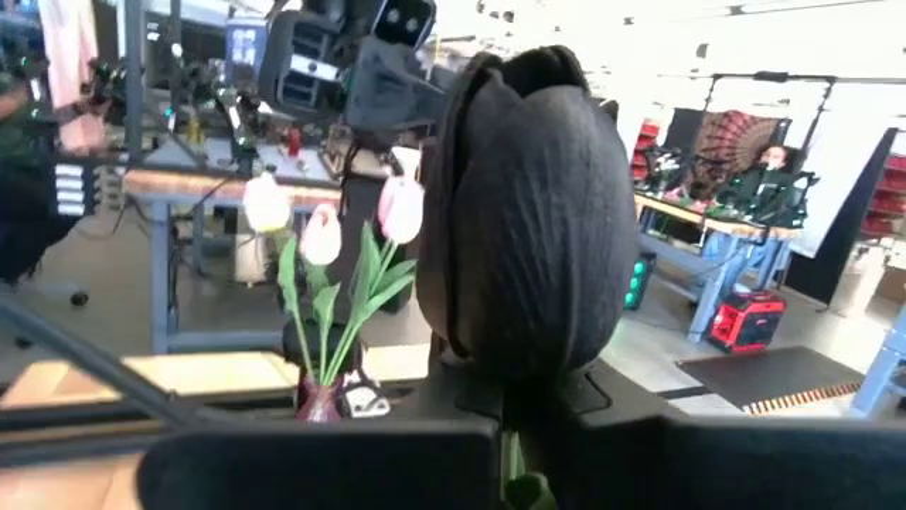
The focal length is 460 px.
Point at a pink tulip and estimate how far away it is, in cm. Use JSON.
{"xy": [322, 234], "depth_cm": 33.8}
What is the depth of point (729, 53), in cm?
408.5
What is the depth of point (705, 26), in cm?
416.1
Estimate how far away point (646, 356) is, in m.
2.81
